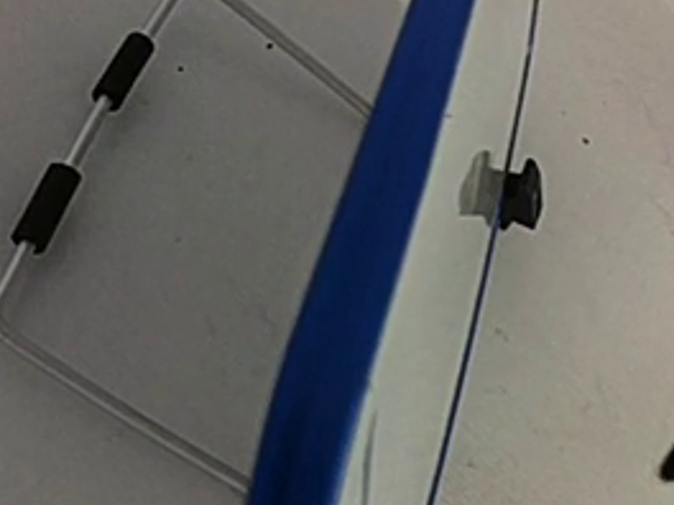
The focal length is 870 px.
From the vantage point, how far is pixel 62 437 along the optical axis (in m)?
0.23

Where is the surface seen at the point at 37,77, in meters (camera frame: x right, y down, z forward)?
(-0.097, -0.057, 0.267)

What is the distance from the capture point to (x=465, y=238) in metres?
0.35

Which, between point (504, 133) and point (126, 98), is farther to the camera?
point (504, 133)

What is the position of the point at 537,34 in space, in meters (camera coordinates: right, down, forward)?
(0.105, -0.114, 0.437)

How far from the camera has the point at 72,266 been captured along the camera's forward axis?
0.25 m

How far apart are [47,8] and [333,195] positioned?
123mm

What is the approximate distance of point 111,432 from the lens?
23.9 centimetres

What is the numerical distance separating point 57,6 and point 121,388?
0.440ft

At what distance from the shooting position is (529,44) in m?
0.43

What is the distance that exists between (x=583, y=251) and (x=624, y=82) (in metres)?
0.14

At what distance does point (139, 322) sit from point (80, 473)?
0.164 feet

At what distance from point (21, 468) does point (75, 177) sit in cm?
8.9

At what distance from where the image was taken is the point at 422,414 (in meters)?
0.31

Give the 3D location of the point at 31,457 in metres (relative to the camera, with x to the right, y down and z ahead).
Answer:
(-0.083, 0.057, 0.224)

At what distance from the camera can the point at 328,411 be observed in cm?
6.2

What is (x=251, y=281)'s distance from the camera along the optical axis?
0.28 m

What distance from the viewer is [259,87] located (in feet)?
1.04

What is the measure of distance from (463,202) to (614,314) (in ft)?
0.31
